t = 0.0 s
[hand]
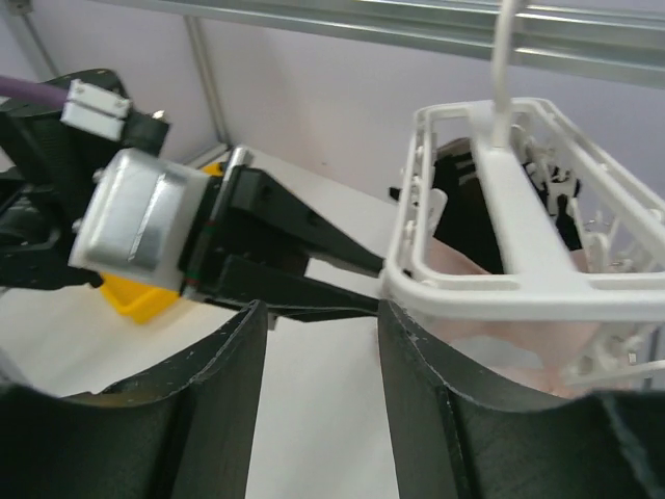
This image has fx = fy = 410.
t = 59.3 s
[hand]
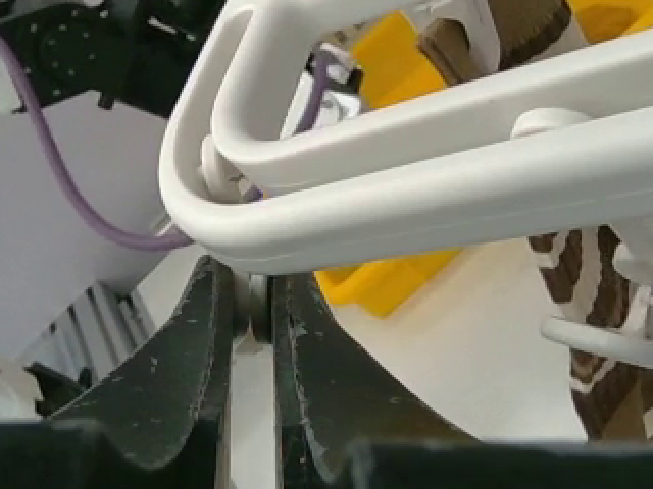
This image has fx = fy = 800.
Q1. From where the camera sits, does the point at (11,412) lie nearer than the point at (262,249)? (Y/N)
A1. N.

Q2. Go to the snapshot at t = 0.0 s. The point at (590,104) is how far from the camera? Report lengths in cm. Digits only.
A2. 55.3

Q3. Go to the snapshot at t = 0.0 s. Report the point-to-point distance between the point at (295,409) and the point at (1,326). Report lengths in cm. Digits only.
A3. 57.6

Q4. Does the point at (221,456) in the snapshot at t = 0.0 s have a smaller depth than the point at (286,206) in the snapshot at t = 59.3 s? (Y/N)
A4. Y.

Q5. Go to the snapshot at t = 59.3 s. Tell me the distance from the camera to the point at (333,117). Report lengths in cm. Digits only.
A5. 46.1

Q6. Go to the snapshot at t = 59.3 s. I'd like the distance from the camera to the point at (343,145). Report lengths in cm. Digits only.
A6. 12.9

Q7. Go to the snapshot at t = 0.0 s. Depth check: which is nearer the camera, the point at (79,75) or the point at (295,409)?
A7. point at (79,75)

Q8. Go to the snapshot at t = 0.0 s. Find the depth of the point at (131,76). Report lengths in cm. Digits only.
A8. 87.7

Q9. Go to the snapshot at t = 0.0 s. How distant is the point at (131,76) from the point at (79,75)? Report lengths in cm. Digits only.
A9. 79.3

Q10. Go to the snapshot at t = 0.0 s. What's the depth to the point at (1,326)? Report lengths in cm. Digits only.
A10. 73.6

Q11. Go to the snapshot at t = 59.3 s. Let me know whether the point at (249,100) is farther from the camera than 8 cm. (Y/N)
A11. Y.

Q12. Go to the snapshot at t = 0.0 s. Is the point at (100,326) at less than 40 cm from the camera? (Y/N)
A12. N.

